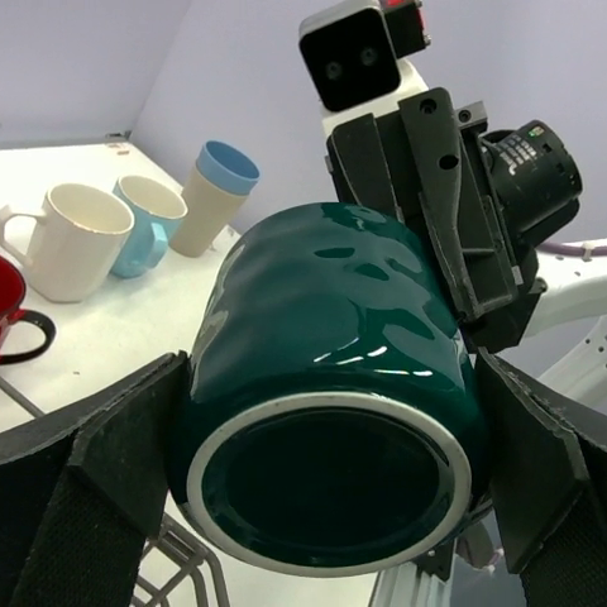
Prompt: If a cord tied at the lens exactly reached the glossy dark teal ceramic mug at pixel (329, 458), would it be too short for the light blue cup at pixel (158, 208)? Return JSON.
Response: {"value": "yes"}

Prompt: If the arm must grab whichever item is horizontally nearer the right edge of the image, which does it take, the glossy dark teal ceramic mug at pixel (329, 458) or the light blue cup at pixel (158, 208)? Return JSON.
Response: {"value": "the glossy dark teal ceramic mug"}

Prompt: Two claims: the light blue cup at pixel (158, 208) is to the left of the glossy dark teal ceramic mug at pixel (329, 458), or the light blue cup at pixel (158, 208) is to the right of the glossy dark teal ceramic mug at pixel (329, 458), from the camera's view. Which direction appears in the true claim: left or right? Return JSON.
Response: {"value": "left"}

